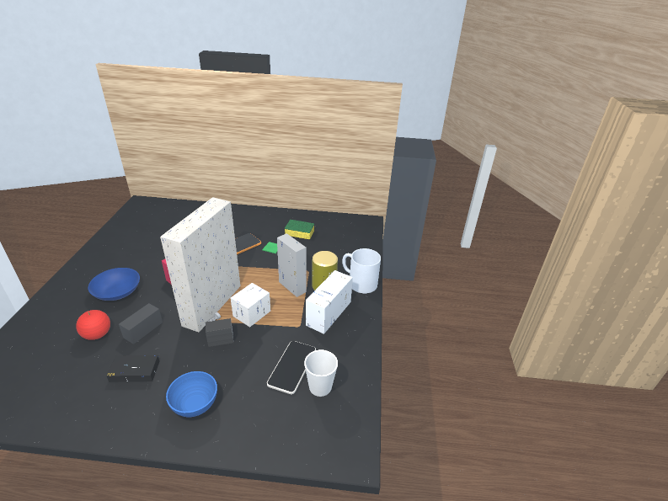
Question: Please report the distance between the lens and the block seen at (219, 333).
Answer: approximately 1089 mm

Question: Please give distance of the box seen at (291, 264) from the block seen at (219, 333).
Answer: approximately 273 mm

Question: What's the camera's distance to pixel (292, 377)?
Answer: approximately 1031 mm

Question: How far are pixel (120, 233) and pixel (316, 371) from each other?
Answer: approximately 918 mm

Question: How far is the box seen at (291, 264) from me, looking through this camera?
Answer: approximately 1222 mm

